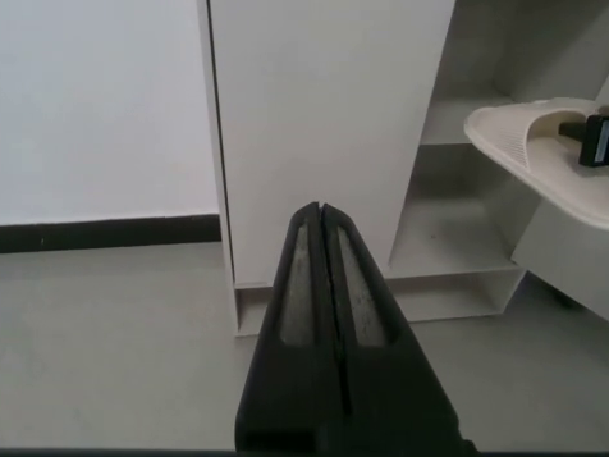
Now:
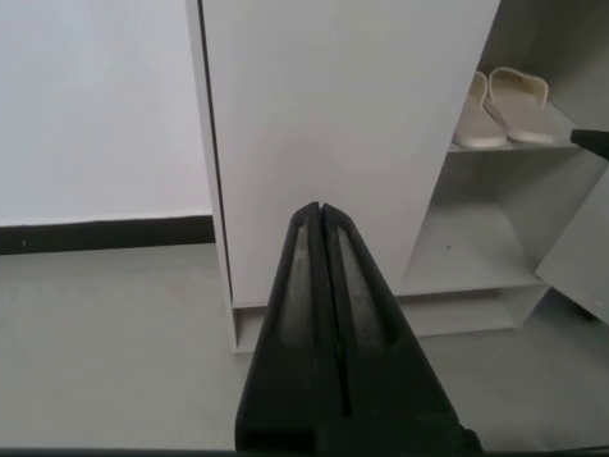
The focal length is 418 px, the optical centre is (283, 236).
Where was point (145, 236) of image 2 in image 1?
[154, 234]
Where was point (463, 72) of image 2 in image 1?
[428, 70]
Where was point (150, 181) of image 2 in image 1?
[160, 181]
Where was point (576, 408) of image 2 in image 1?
[554, 384]
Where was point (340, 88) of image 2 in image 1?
[326, 84]
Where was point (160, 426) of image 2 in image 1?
[169, 401]
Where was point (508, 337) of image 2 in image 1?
[491, 321]
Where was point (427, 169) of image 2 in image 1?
[404, 156]
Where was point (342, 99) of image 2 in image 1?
[327, 93]
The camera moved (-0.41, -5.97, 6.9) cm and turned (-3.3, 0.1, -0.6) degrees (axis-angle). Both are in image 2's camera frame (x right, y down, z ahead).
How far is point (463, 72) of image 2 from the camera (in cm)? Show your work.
Same point in image 1: (428, 70)
Lens distortion: small
Corrected for the turn = (428, 70) rotated by (3.3, -0.1, 0.6) degrees = (433, 43)
Parallax in x = 433 - 463 = -30 px
Pixels from centre = 433 - 283 = 150 px
Depth = (focal length * move right - pixels from centre * move ahead) / parallax = (418 * (-0.41) - 150 * 6.9) / (-30) = (-171.38 - 1035) / (-30) = -1206.38 / (-30) = 40.2 cm
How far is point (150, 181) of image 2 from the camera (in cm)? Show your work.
Same point in image 1: (160, 181)
Lens distortion: small
Corrected for the turn = (160, 181) rotated by (3.3, -0.1, 0.6) degrees = (159, 155)
Parallax in y = 155 - 181 = -26 px
Pixels from centre = 155 - 236 = -81 px
Depth = (focal length * move down - pixels from centre * move ahead) / parallax = (418 * (-5.97) - (-81) * 6.9) / (-26) = (-2495.46 - (-558.9)) / (-26) = -1936.56 / (-26) = 74.5 cm
